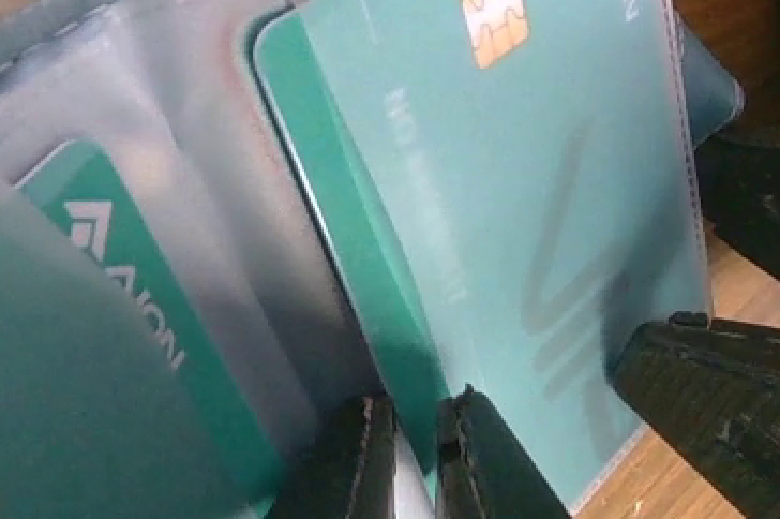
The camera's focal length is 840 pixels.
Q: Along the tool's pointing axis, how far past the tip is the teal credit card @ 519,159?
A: ~1.4 cm
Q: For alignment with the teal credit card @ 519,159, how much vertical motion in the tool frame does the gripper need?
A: up by 2.9 cm
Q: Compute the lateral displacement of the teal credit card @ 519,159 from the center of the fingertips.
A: right by 1.2 cm
